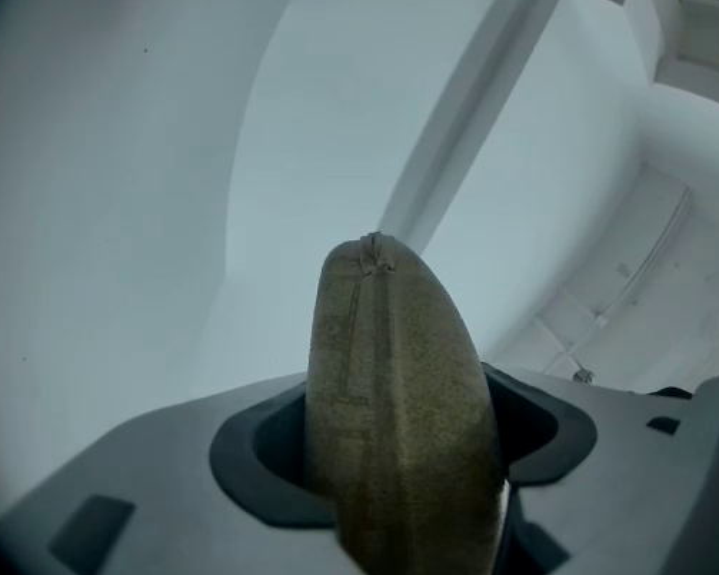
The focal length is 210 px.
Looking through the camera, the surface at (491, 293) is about 114.8 cm away.
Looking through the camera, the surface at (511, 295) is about 122.6 cm away.
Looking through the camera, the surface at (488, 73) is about 47.7 cm away.
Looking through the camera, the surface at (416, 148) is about 67.8 cm away.
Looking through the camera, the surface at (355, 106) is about 56.5 cm away.
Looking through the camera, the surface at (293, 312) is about 113.3 cm away.
